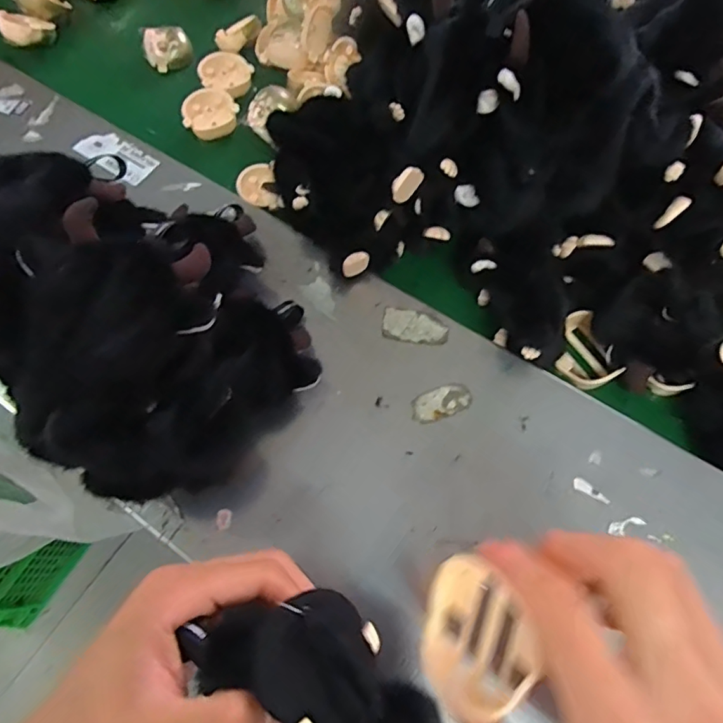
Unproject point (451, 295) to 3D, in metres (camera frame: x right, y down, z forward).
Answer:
(0.077, -0.057, 0.436)

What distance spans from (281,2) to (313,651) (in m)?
0.578

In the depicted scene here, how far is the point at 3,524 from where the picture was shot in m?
0.376

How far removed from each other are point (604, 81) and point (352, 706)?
0.345 m

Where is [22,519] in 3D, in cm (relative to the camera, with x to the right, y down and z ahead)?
(-25.9, 12.1, 38.7)

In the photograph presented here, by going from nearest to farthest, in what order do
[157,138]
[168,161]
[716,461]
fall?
[716,461] < [168,161] < [157,138]

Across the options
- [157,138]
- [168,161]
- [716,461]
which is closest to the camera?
[716,461]

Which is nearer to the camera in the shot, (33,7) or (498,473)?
(498,473)

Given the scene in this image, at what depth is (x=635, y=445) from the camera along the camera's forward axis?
0.336 metres

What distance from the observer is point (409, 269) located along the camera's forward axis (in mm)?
429

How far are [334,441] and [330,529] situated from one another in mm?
57

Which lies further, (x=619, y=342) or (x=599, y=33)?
(x=619, y=342)

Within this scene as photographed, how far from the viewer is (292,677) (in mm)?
187

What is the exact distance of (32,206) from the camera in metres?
0.284

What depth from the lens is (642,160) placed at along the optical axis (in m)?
0.325

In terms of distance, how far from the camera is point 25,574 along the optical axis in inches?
33.14

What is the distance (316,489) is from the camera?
1.087ft

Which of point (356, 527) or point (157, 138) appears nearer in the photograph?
point (356, 527)

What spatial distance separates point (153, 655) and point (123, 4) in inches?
25.79

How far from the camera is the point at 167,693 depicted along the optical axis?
0.194 metres

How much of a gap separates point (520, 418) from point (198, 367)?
21.4 centimetres

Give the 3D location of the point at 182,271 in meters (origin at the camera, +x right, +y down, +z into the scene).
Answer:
(-0.101, -0.051, 0.287)

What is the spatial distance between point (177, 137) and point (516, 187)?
333mm
